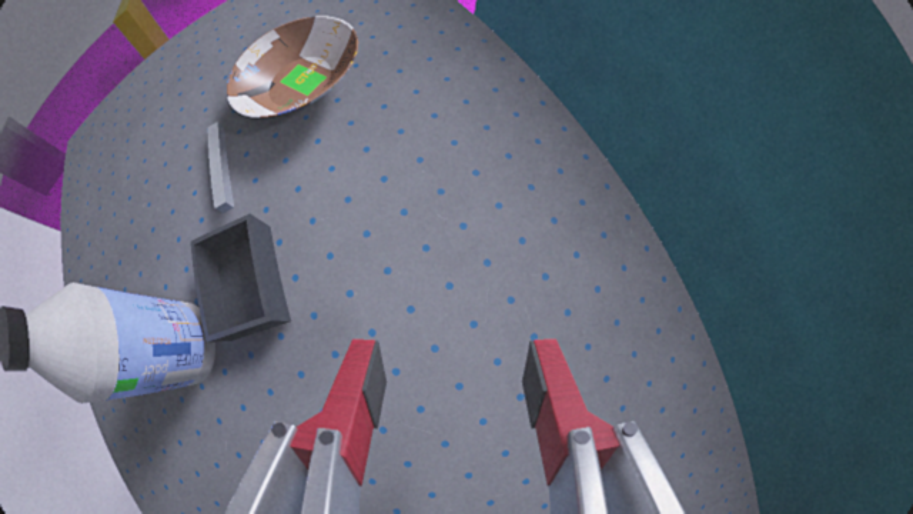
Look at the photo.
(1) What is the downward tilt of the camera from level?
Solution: 78°
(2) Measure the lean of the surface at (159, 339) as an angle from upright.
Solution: 0°
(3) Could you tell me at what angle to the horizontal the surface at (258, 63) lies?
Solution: 43°
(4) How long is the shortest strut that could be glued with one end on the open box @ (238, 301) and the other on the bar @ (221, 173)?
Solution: 0.028 m
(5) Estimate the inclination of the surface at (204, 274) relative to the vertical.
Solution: 1°
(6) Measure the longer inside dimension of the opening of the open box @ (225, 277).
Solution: 0.064 m
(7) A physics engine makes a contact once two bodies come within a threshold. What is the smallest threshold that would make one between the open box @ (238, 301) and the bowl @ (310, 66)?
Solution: 0.074 m
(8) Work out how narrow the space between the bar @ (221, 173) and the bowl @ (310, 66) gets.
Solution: 0.030 m
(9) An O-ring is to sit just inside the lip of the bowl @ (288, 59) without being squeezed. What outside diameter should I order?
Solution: 0.116 m
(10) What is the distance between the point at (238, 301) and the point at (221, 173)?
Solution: 0.102 m
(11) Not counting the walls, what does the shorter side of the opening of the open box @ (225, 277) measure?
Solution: 0.048 m
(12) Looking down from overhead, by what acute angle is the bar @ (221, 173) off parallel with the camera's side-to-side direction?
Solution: 66°
